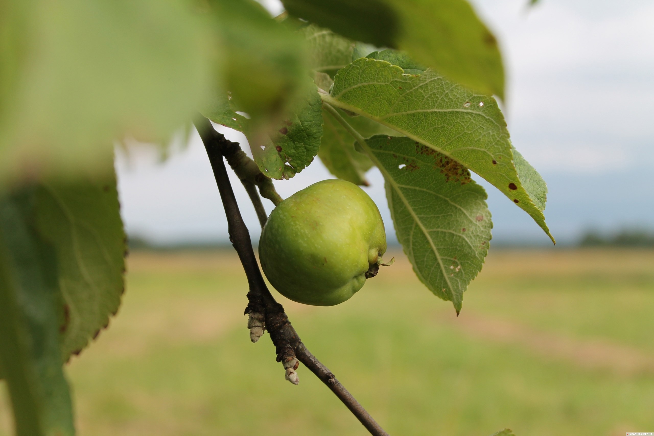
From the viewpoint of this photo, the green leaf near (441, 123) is twenty-six centimetres away.
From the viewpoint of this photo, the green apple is twenty-six centimetres away.
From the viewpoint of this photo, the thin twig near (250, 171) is twenty-seven centimetres away.
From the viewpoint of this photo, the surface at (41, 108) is twelve centimetres away.
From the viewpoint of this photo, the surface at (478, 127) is twenty-five centimetres away.
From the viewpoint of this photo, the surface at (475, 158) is twenty-five centimetres away.
